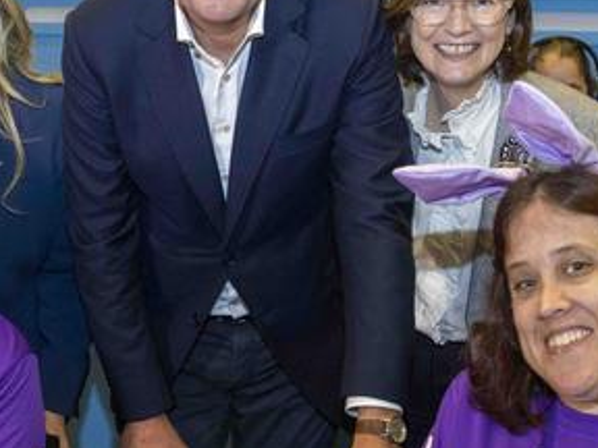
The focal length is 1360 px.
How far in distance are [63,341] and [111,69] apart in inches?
19.8

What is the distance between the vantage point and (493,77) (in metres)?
2.19

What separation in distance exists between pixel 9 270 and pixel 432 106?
73 cm

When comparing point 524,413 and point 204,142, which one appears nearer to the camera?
point 524,413

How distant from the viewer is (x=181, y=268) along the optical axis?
2061 mm

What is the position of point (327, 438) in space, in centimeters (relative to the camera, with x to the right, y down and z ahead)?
(4, 35, 222)

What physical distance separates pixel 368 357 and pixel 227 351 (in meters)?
0.25

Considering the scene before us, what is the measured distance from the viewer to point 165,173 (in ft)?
6.53

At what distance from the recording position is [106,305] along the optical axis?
2.04m

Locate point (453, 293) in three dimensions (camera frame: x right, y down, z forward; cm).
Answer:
(24, 11, 217)

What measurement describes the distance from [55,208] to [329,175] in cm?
45

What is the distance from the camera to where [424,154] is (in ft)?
7.17

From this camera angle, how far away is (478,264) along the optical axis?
2108 millimetres

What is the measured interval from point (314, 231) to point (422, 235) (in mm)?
201

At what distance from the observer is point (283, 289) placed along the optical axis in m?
2.07

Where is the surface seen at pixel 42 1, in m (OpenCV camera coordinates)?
(-0.90, -0.78, 4.70)

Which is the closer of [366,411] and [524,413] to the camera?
[524,413]

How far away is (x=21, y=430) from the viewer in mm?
1891

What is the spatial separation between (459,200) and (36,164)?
2.48ft

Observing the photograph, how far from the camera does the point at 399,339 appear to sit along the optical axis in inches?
78.7

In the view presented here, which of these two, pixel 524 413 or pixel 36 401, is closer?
pixel 524 413
